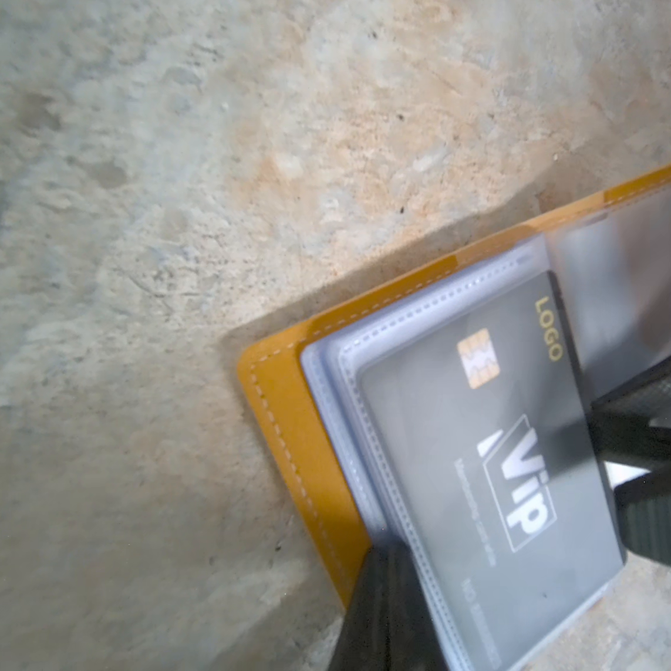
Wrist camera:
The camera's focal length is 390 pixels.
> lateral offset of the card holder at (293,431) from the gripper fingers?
left by 0.02 m
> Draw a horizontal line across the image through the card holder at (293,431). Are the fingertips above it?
no
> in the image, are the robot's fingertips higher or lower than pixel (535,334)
lower
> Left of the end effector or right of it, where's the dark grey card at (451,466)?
right
